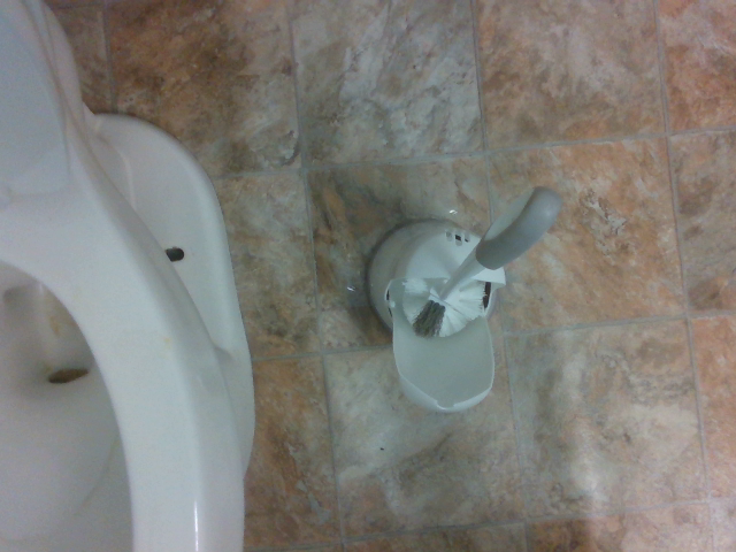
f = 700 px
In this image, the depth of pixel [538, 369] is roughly 73 cm.
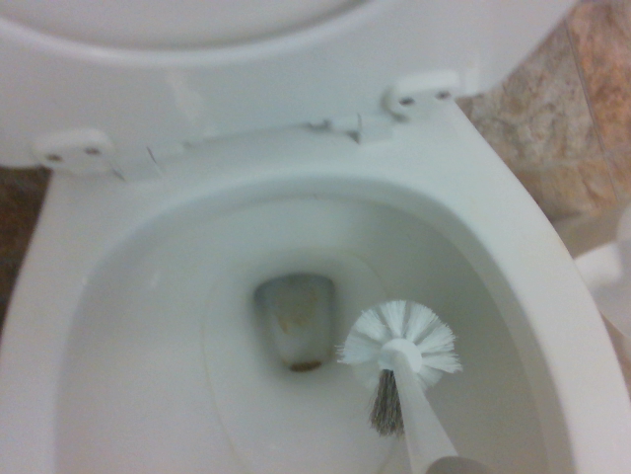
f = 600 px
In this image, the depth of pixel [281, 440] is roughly 48 cm.
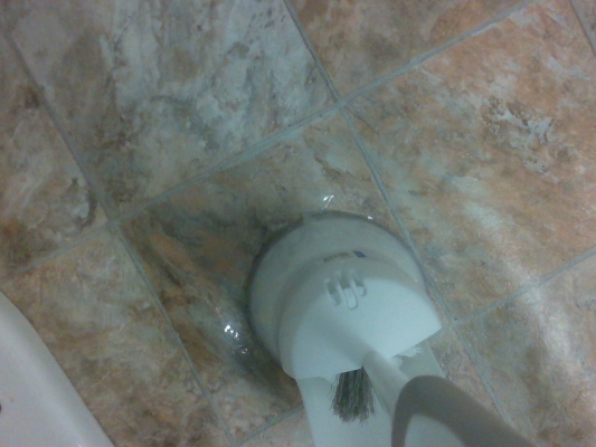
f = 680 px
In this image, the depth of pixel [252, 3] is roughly 50 cm.
